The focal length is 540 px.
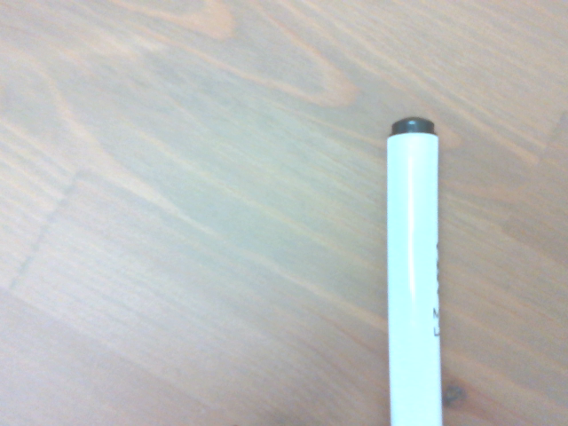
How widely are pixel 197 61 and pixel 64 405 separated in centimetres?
11.8

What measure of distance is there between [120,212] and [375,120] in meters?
0.09

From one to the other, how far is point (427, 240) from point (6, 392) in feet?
0.46

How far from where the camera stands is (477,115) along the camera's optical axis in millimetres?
181

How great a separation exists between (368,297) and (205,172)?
0.221 feet

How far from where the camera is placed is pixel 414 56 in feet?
0.60

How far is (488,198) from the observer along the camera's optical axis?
179 mm

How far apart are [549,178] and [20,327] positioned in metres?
0.18

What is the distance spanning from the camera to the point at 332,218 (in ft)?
0.58

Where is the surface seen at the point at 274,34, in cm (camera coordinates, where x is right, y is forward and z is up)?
(-0.4, 18.2, 5.9)

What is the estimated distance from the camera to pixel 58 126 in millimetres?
178

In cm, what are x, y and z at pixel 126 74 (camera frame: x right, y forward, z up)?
(-5.3, 18.0, 4.4)

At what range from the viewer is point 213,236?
0.18 m

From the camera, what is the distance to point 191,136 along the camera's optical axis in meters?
0.18

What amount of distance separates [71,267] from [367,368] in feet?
0.33

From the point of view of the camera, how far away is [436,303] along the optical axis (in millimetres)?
164

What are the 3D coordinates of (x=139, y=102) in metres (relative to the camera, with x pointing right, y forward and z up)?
(-0.048, 0.179, 0.035)

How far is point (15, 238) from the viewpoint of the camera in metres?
0.17
